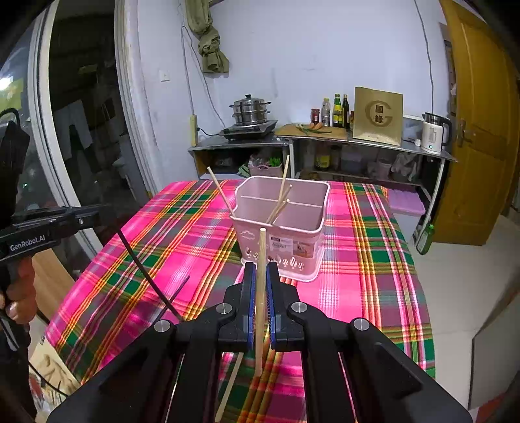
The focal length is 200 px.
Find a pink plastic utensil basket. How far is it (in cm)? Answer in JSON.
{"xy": [295, 237], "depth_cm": 28.1}
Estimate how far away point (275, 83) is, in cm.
131.5
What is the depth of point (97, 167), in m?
2.372
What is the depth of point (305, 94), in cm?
128.7
